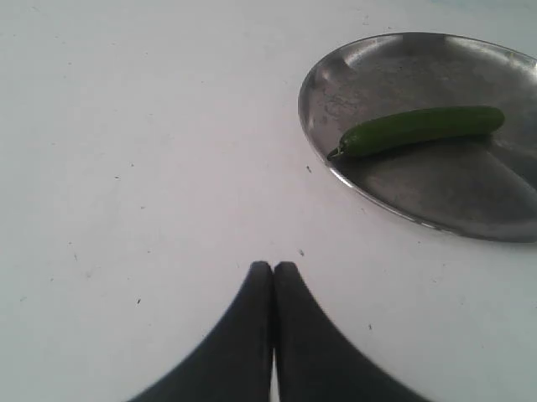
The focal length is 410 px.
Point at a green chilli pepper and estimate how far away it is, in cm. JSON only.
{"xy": [419, 131], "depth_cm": 27.0}
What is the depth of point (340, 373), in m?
0.066
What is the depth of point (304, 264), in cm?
21.5
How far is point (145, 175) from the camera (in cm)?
25.6
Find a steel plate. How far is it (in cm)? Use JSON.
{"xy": [402, 59], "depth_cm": 36.6}
